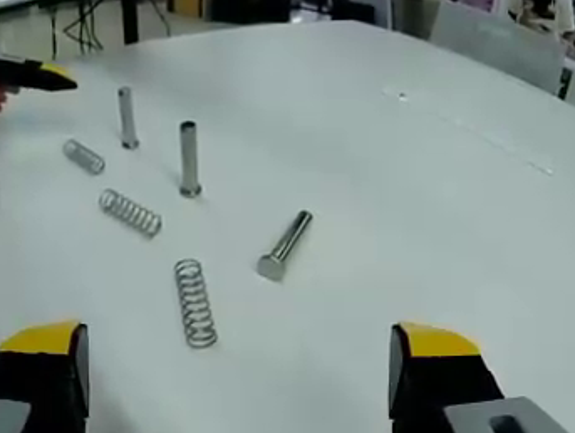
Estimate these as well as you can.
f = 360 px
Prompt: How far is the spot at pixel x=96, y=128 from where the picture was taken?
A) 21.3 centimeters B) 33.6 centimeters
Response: B)

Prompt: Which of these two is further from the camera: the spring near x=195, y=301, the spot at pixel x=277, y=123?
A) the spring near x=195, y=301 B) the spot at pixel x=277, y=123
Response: B)

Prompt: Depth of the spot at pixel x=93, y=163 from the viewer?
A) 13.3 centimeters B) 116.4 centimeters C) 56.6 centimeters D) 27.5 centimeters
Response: D)

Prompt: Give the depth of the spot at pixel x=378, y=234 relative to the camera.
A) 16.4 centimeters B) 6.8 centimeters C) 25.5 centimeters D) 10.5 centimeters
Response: C)

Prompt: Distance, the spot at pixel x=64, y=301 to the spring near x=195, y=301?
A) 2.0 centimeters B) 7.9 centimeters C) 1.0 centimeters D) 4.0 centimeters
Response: B)

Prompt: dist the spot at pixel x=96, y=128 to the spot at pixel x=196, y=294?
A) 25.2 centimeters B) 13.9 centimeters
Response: A)

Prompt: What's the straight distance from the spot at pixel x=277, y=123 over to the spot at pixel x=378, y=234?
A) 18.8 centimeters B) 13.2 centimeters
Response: A)

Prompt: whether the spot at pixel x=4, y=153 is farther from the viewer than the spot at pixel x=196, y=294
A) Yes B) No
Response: A)

